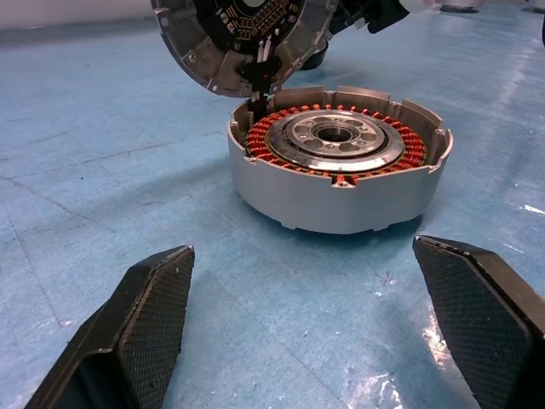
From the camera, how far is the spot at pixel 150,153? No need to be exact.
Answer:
19 centimeters from the camera.
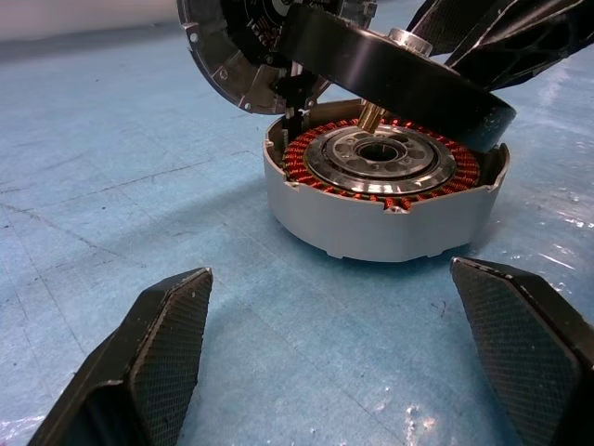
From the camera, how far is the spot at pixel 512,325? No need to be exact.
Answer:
8 centimeters from the camera.
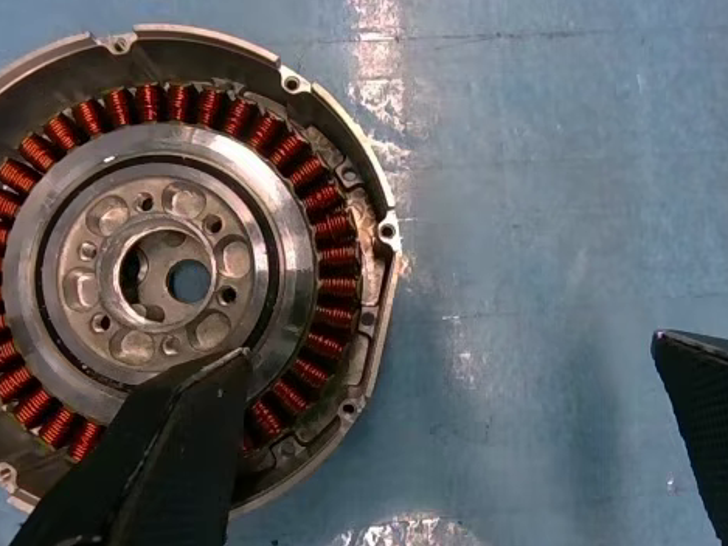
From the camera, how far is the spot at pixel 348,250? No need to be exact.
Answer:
12 centimeters from the camera.
